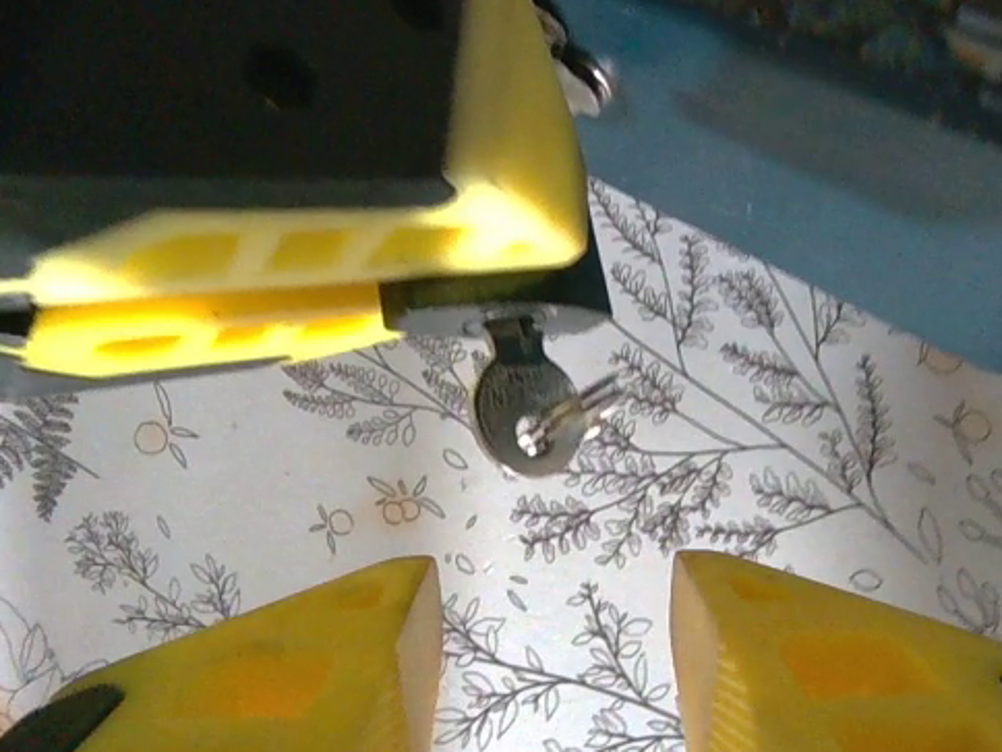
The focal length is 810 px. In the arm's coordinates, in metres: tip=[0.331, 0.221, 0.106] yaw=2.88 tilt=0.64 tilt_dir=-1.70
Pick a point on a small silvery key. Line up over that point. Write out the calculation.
Small silvery key: at (524, 407)
Spot straight below the gripper: (592, 519)
Error right in the image ≈ -0.004 m
Error up in the image ≈ 0.022 m
Image right, in the arm's axes = (cos(yaw), sin(yaw)) = (cos(2.88), sin(2.88)) = (-0.966, 0.259)
Image up, in the arm's axes = (-sin(yaw), cos(yaw)) = (-0.259, -0.966)
Move = error right × image right + error up × image up = -0.004 × (-0.966, 0.259) + 0.022 × (-0.259, -0.966) = (-0.002, -0.022) m
New position = tip + move = (0.331, 0.221) + (-0.002, -0.022) = (0.329, 0.199) m
Distance to move = √((-0.002)² + (-0.022)²) = 0.022 m
Lined up to begin with (within 0.02 m)? 0.022 ≥ 0.02, so no
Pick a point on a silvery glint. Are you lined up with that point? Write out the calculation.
Silvery glint: at (582, 75)
Spot straight below the gripper: (592, 519)
Error right in the image ≈ 0.004 m
Error up in the image ≈ 0.067 m
Image right, in the arm's axes = (cos(yaw), sin(yaw)) = (cos(2.88), sin(2.88)) = (-0.966, 0.259)
Image up, in the arm's axes = (-sin(yaw), cos(yaw)) = (-0.259, -0.966)
Move = error right × image right + error up × image up = 0.004 × (-0.966, 0.259) + 0.067 × (-0.259, -0.966) = (-0.021, -0.064) m
New position = tip + move = (0.331, 0.221) + (-0.021, -0.064) = (0.310, 0.157) m
Distance to move = √((-0.021)² + (-0.064)²) = 0.067 m
Lined up (within 0.02 m)? 0.067 ≥ 0.02, so no
